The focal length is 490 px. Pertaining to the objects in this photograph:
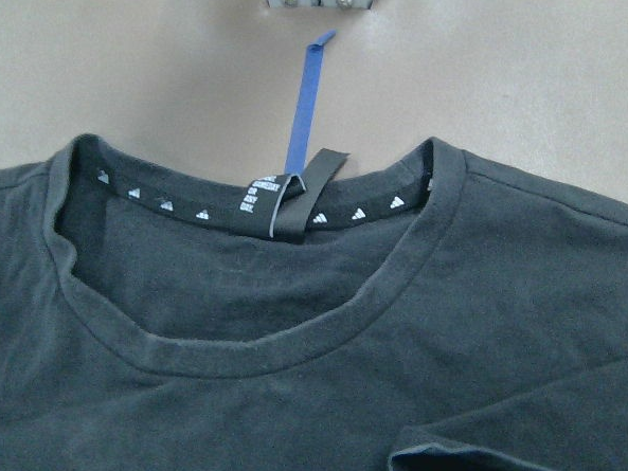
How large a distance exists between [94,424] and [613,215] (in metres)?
0.245

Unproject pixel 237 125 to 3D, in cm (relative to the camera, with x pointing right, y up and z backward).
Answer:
(-4.2, 6.1, -27.1)

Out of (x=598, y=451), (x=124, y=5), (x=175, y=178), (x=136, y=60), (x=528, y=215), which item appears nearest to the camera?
(x=598, y=451)

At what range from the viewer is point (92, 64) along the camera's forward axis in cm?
30.1

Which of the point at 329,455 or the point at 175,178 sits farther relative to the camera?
the point at 175,178

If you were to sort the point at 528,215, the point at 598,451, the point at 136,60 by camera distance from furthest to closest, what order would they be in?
the point at 136,60, the point at 528,215, the point at 598,451

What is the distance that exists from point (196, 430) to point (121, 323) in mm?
60

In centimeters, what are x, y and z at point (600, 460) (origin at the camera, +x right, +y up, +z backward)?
(10.8, -8.5, -18.4)

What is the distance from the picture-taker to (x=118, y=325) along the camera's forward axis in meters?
0.223

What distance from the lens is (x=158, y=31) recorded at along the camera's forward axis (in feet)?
1.005

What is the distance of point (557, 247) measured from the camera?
22.0cm

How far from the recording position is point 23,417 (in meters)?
0.211

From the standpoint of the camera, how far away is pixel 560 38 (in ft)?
0.891

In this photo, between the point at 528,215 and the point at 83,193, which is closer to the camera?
the point at 528,215

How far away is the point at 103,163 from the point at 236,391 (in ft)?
0.463

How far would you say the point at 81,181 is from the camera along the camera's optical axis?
263 millimetres

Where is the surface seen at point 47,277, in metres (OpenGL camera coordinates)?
(-0.129, -0.021, -0.237)

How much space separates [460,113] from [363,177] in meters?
0.065

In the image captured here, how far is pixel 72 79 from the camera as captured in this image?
29.8 centimetres

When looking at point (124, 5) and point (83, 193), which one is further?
point (124, 5)

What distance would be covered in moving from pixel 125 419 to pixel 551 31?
0.295 meters

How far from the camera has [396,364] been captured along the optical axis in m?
0.206

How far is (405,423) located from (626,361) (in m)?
0.093
